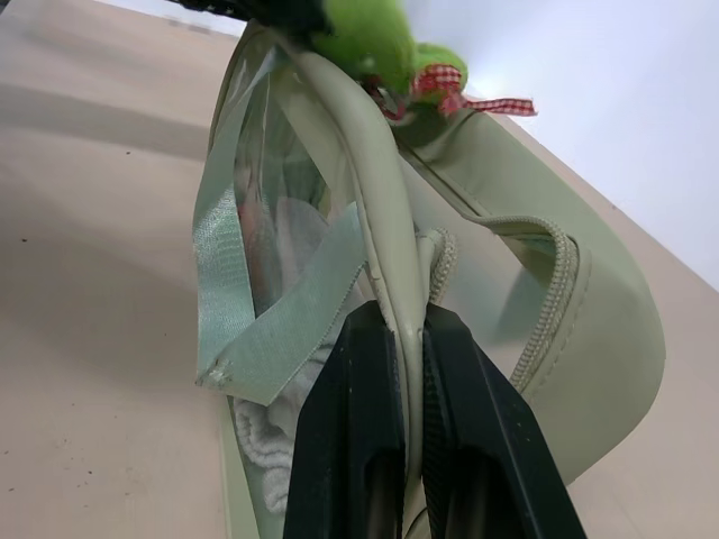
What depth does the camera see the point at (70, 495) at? 16.2 cm.
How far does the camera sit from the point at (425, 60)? The depth is 14.7 cm.
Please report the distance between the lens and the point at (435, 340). It's about 7.3 cm away.
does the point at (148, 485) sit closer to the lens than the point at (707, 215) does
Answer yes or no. Yes.
